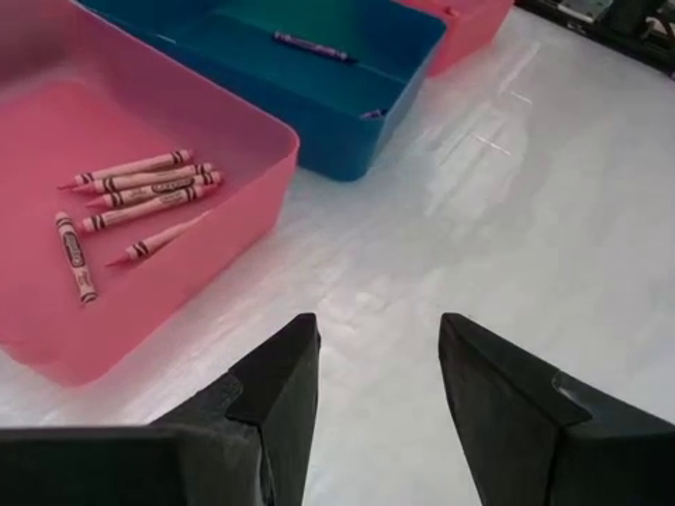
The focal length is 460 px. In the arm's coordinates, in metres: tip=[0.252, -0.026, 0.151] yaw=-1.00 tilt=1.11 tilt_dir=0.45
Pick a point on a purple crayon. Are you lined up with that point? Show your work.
Purple crayon: pixel (311, 45)
Going straight down, the gripper lands at: (287, 503)
Error right in the picture ≈ -0.014 m (measured parallel to the ground, though from here the point appears right of the landing spot)
Error up in the picture ≈ 0.420 m
Picture right, in the arm's axes = (cos(yaw), sin(yaw)) = (cos(-1.00), sin(-1.00)) = (0.540, -0.841)
Picture up, in the arm's axes = (-sin(yaw), cos(yaw)) = (0.841, 0.540)
Move = error right × picture right + error up × picture up = -0.014 × (0.540, -0.841) + 0.420 × (0.841, 0.540) = (0.346, 0.239) m
New position = tip + move = (0.252, -0.026) + (0.346, 0.239) = (0.598, 0.213) m
Distance to move = √(0.346² + 0.239²) = 0.421 m
Lined up (within 0.02 m)? 0.421 ≥ 0.02, so no
